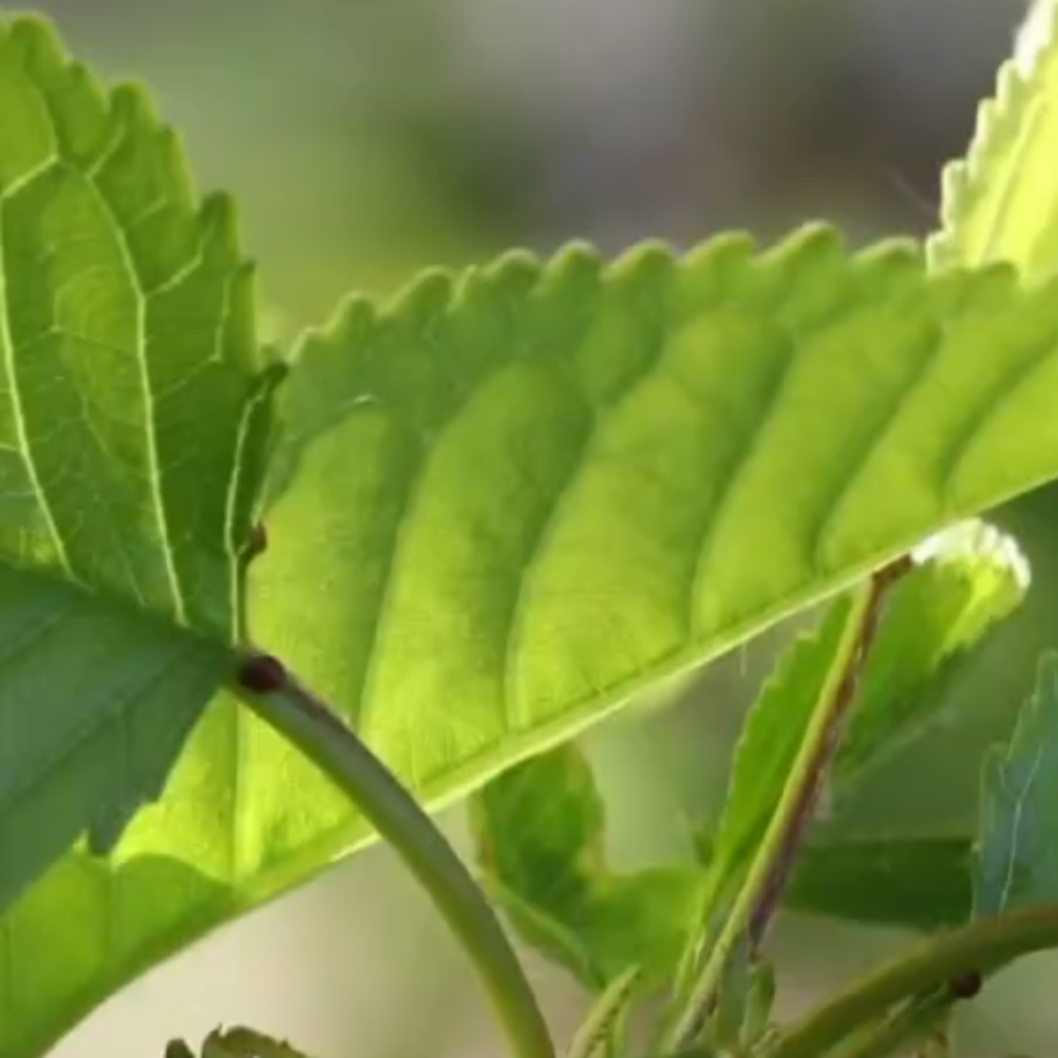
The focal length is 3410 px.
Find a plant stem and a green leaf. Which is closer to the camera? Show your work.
Plant stem: at (791, 807), depth ≈ 20.7 cm
Green leaf: at (884, 684), depth ≈ 23.1 cm
Compare the depths: 20.7 < 23.1
Closer to the camera: plant stem
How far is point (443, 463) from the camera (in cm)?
18.9
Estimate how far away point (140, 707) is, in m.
0.183
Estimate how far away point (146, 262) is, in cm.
17.7
